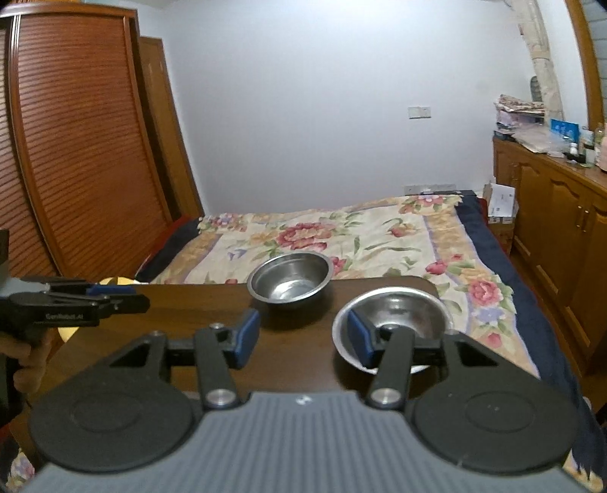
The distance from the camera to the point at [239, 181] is 2.28 m.
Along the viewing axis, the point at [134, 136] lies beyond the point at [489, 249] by 0.22 m.
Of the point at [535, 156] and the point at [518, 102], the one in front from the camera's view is the point at [535, 156].
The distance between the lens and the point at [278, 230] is 1.36 m.
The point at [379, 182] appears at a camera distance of 2.04 m.
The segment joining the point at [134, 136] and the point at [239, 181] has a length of 1.22 m.
